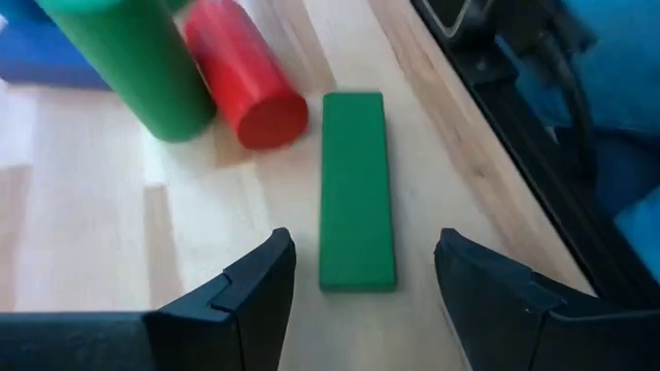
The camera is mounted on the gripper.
Prompt: I'd like to know the width of the flat green bar @ (357, 191). Answer in centimeters. Tell me briefly.
Response: Somewhere near 2.2 cm.

Prompt: What depth would a depth sensor at the camera report for the green cylinder @ (139, 62) (centimeters)? Tell me briefly.
Response: I'd say 10.1 cm.

